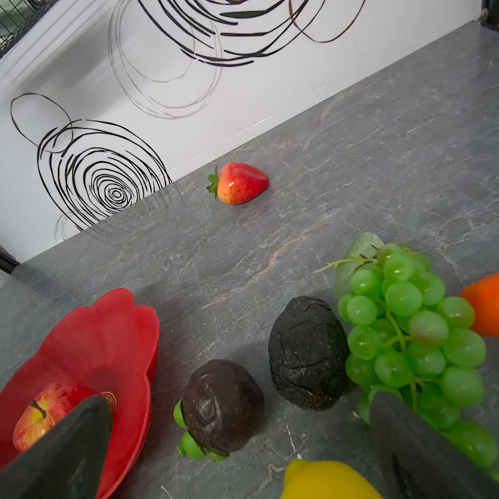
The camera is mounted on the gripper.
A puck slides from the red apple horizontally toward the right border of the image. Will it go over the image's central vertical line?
Yes.
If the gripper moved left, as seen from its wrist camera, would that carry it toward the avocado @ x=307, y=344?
No.
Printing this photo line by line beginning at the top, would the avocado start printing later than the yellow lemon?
No.
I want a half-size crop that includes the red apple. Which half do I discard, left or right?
Right.
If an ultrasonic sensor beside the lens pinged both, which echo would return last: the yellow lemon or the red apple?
The red apple.
